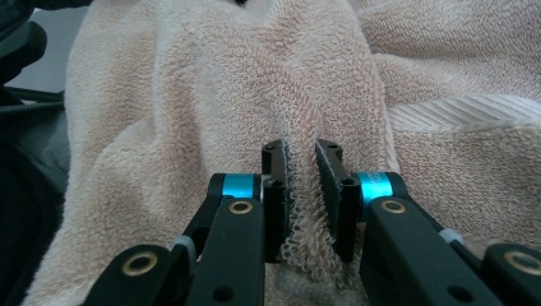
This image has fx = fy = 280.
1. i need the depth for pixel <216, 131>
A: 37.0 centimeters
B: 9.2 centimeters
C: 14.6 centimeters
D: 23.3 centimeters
C
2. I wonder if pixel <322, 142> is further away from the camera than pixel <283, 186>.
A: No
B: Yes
B
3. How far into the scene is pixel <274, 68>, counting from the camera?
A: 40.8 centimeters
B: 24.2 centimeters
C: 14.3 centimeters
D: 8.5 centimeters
C
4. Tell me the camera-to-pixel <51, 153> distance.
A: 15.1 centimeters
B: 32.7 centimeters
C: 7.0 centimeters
B
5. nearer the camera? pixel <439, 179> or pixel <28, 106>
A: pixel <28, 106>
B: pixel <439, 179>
B
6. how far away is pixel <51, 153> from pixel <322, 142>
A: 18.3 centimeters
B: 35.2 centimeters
B
